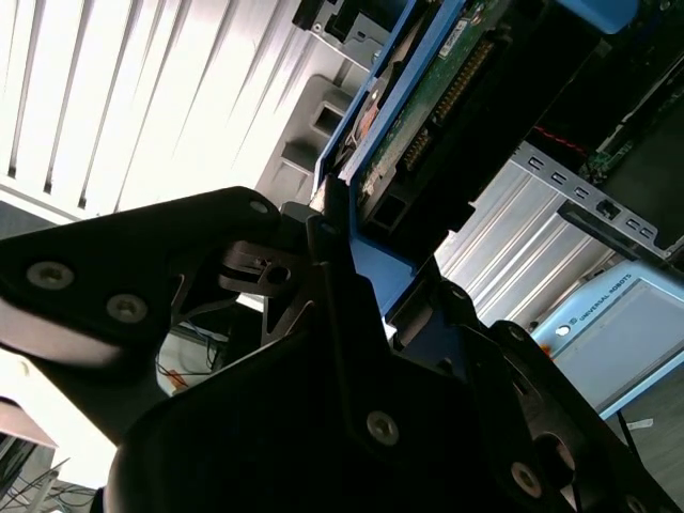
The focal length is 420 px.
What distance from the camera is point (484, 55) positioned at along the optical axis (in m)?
0.11

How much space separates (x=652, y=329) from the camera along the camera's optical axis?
1.822 ft

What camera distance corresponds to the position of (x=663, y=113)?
16.60 inches

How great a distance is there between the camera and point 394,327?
13.4 cm

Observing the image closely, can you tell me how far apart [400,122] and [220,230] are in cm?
7.5

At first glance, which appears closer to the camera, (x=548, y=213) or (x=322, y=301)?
(x=322, y=301)

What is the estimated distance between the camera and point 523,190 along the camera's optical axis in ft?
1.60

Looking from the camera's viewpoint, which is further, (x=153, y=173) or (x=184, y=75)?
(x=153, y=173)

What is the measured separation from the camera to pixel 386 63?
20.5 centimetres

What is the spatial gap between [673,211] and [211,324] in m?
1.33

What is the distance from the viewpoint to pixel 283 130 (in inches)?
17.63

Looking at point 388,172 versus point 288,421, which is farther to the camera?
point 388,172

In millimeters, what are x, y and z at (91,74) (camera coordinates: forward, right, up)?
(424, -253, 182)

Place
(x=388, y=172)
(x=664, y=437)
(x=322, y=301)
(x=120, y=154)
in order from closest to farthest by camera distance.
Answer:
1. (x=322, y=301)
2. (x=388, y=172)
3. (x=120, y=154)
4. (x=664, y=437)

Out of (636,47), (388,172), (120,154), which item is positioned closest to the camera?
(388,172)

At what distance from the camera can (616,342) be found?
1.858ft

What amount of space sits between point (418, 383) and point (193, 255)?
2.09 inches

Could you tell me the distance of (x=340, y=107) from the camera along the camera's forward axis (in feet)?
1.32

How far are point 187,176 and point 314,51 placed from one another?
0.20 meters

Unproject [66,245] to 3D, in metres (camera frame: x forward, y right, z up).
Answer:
(0.074, -0.048, 0.002)

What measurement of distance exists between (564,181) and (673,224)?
12.9 centimetres

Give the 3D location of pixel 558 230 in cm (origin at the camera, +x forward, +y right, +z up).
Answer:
(51.4, 26.6, 2.9)

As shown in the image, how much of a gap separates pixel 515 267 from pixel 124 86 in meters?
0.50
